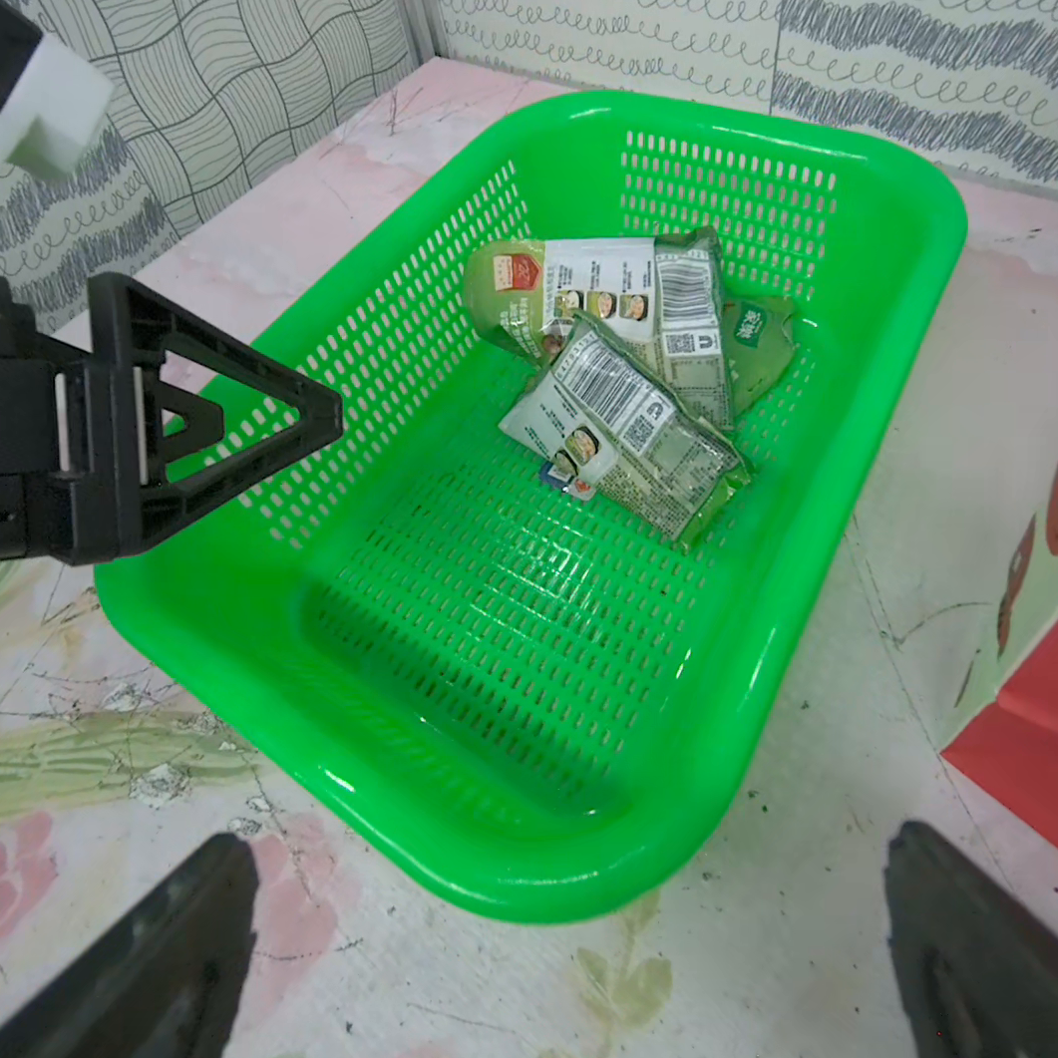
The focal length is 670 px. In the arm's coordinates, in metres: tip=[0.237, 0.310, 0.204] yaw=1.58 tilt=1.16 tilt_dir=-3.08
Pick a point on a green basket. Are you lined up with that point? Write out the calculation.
Green basket: at (506, 677)
Spot straight below the gripper: (622, 990)
Error right in the image ≈ -0.047 m
Error up in the image ≈ 0.109 m
Image right, in the arm's axes = (cos(yaw), sin(yaw)) = (cos(1.58), sin(1.58)) = (-0.009, 1.000)
Image up, in the arm's axes = (-sin(yaw), cos(yaw)) = (-1.000, -0.009)
Move = error right × image right + error up × image up = -0.047 × (-0.009, 1.000) + 0.109 × (-1.000, -0.009) = (-0.109, -0.048) m
Goal = tip + move = (0.237, 0.310) + (-0.109, -0.048) = (0.128, 0.262) m
Distance to move = √((-0.109)² + (-0.048)²) = 0.119 m
Lined up (within 0.02 m)? 0.119 ≥ 0.02, so no
